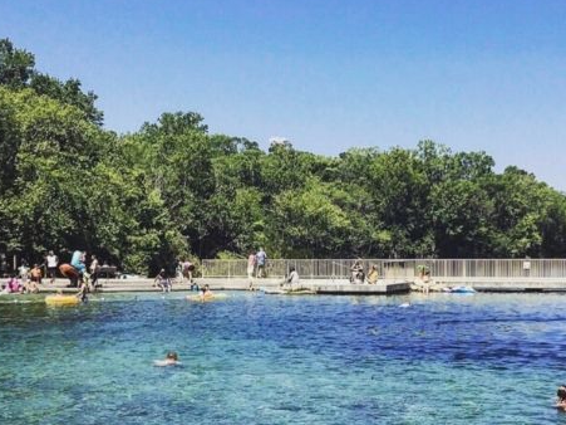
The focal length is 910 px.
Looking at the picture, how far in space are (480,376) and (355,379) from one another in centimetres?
324

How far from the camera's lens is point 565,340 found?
103ft

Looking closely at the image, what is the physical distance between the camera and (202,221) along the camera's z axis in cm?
7597

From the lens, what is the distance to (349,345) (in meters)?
29.4

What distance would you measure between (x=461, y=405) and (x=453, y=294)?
34.9 m

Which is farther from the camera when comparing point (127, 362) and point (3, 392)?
point (127, 362)

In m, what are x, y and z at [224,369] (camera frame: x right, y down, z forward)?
(-1.56, 4.13, 23.80)

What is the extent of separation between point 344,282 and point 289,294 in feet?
15.5

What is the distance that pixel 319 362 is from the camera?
25.3 meters

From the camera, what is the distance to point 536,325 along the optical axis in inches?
1437

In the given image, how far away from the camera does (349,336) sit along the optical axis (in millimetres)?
31975

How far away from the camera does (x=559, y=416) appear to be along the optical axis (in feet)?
58.2

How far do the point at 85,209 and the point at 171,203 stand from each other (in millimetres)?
17167

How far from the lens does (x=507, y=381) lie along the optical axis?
22.3 m

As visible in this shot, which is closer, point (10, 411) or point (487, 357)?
point (10, 411)

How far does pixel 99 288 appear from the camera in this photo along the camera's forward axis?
51.0 metres

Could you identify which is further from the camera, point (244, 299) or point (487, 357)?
point (244, 299)

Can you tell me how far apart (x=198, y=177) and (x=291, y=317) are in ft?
129

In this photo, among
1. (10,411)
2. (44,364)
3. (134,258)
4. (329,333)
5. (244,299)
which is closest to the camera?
(10,411)

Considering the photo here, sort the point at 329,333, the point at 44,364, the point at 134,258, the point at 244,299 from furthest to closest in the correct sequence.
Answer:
the point at 134,258
the point at 244,299
the point at 329,333
the point at 44,364

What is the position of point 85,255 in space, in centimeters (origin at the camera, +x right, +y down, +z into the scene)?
(-1294, 283, 5900)

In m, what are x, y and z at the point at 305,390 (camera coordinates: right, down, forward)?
(0.52, 4.06, 20.66)

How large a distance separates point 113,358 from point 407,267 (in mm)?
35972
